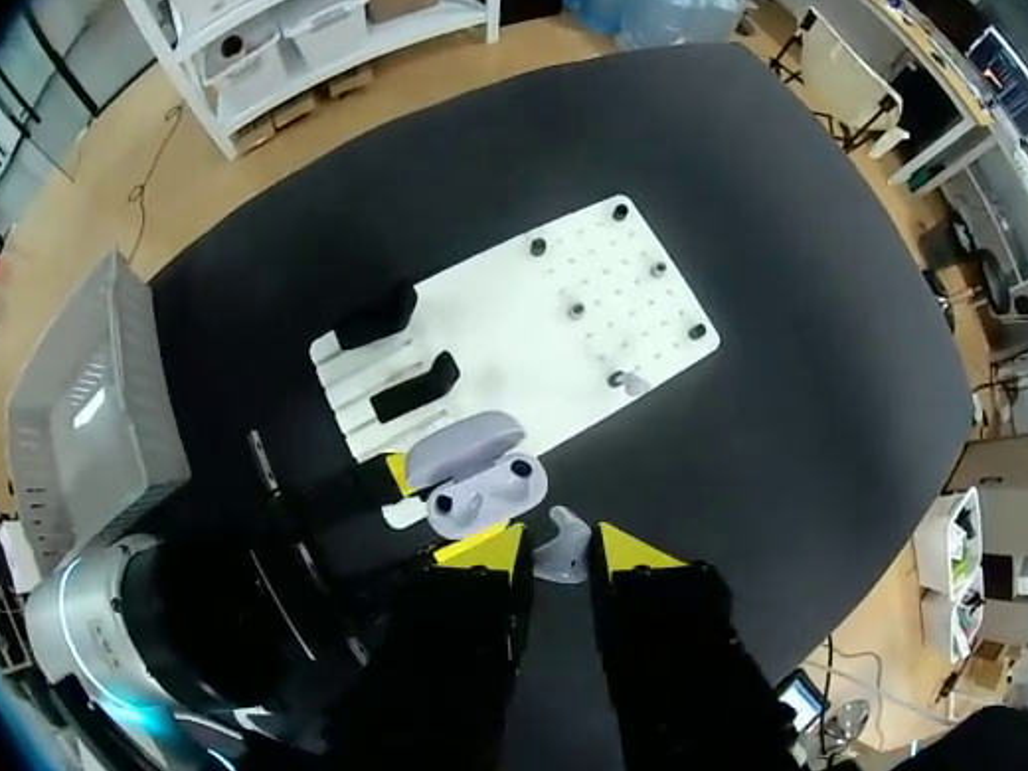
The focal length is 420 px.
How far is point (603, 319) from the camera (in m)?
0.32
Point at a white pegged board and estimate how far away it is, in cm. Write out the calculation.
Pixel: (566, 323)
Edges: (461, 261), (562, 442)
Apparent size = √((562 − 461)² + (442 − 261)²) = 207 px
True size ≈ 15.9 cm
Distance from the camera = focal length × true size / apparent size = 420 × 15.9 / 207 = 32.3 cm
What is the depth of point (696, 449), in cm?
32.0
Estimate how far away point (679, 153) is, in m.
0.37
